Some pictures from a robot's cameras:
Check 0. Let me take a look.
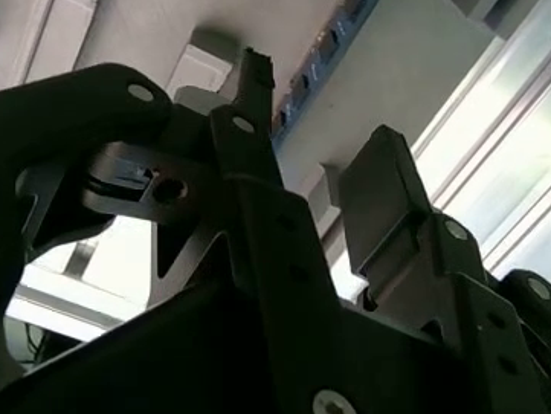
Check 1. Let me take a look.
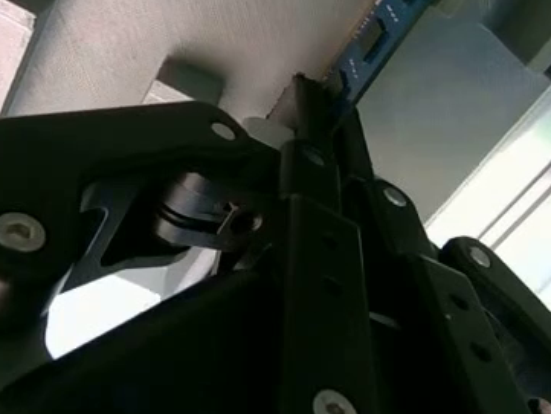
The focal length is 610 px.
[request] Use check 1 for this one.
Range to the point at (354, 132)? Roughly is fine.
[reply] approx. 6 inches
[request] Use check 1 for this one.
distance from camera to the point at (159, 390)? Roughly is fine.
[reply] approx. 3 inches
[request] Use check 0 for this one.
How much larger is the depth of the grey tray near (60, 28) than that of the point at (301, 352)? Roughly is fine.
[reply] approx. 4 inches
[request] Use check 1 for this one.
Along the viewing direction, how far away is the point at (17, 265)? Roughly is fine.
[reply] approx. 3 inches
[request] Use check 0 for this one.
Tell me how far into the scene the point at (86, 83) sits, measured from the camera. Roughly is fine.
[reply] approx. 4 inches
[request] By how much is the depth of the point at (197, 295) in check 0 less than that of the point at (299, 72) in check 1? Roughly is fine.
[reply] 3 inches
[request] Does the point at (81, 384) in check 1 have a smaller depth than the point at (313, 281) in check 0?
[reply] yep
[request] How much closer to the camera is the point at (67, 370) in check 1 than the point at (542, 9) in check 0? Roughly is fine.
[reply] 5 inches
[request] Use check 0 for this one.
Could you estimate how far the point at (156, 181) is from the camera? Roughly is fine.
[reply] approx. 4 inches
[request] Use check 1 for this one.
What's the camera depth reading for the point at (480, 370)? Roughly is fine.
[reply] approx. 3 inches
